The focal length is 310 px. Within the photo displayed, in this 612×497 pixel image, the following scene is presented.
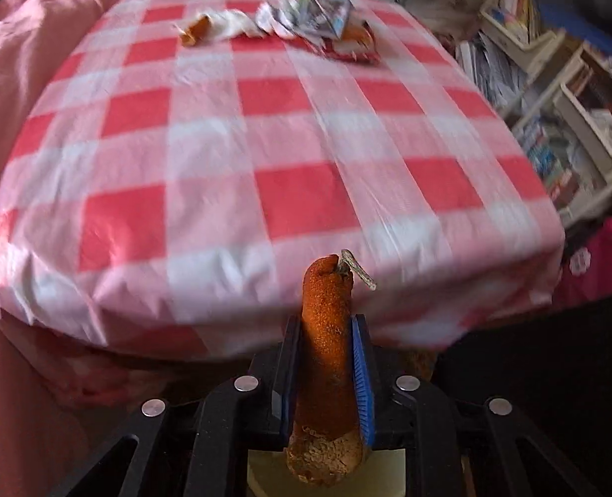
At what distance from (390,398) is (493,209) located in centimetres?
20.3

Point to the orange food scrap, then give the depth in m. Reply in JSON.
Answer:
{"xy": [326, 322], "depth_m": 0.110}

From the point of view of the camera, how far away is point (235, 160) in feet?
0.622

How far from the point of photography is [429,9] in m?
0.712

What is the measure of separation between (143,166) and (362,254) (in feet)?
0.492

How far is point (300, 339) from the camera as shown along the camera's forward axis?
0.107 m

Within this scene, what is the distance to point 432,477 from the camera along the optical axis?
4.4 centimetres

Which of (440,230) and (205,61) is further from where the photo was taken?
(205,61)

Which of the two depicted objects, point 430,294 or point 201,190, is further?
point 430,294

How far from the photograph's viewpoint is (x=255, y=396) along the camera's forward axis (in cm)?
7.5

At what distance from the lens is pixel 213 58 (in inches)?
9.51

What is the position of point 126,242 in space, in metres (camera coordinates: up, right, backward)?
(0.003, -0.100, -0.149)

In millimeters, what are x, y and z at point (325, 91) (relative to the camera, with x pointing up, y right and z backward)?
(137, 15, -242)

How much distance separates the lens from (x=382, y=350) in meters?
0.095

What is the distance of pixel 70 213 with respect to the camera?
14.8cm

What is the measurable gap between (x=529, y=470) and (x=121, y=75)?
0.355 metres

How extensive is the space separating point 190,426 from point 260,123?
0.199 m

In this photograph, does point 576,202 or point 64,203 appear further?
point 576,202

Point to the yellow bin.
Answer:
(326, 496)
